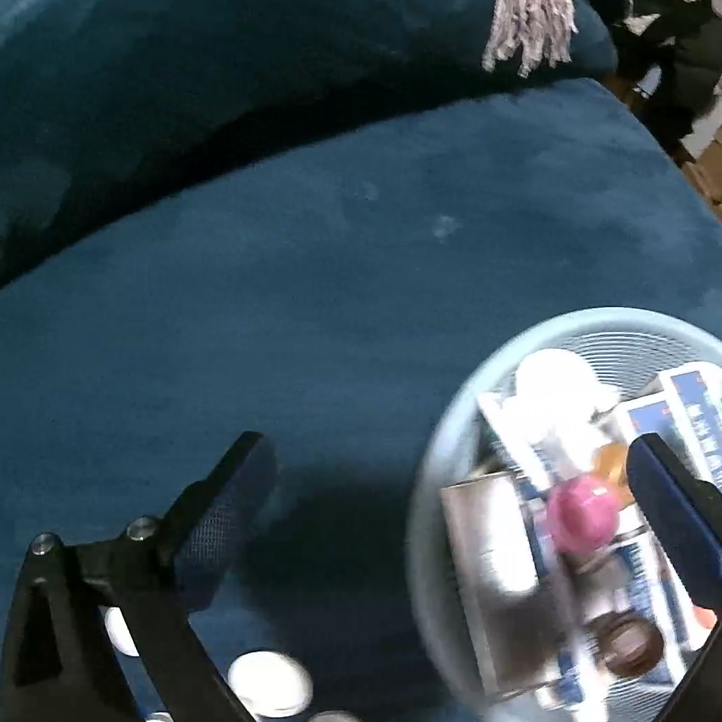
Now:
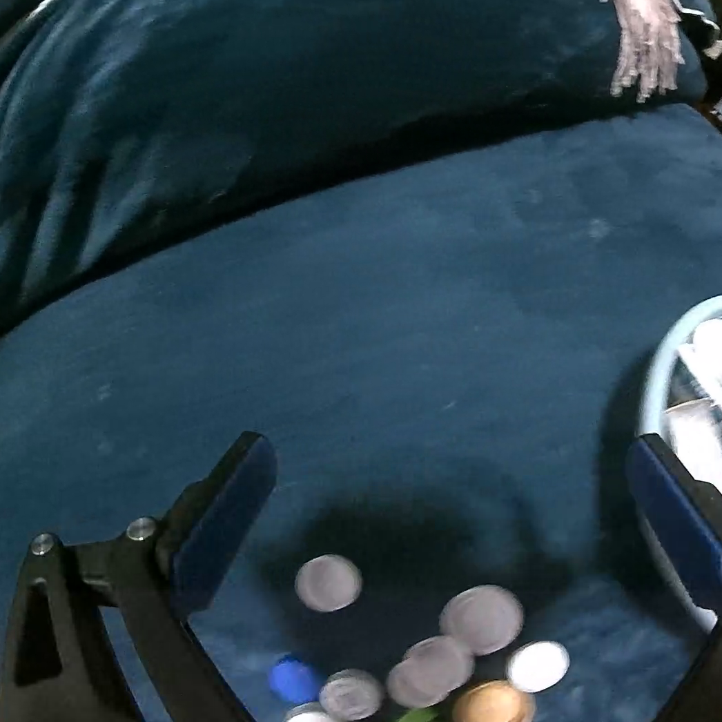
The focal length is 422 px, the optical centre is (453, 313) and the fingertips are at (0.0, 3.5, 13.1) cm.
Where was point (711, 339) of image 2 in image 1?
[543, 377]
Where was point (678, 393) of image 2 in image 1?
[486, 447]
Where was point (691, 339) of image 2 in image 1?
[509, 380]
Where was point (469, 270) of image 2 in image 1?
[277, 284]
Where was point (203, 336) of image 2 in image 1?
[34, 372]
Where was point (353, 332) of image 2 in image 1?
[165, 359]
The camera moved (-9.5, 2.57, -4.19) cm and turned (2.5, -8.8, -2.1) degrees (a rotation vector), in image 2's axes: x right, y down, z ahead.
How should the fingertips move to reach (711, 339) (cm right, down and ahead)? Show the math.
Match in image 1: (543, 377)
Lens distortion: too large to triangulate
Depth ~ 24.0 cm
Right of the camera ~ 17.0 cm
Down from the camera ~ 1.7 cm
Offset = (right, down, depth) - fingertips = (17.0, 1.7, 24.0) - (0.0, 3.5, 13.1) = (17.0, -1.8, 10.9) cm
Would closing now pinch that exact spot? no
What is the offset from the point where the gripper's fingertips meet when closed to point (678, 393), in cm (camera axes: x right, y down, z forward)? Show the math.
Match in image 1: (486, 447)
Lens distortion: too large to triangulate
Depth ~ 22.1 cm
Right of the camera ~ 13.3 cm
Down from the camera ~ 4.7 cm
Offset = (right, down, depth) - fingertips = (13.3, 4.7, 22.1) - (0.0, 3.5, 13.1) = (13.3, 1.2, 9.0) cm
Would closing now pinch that exact spot? no
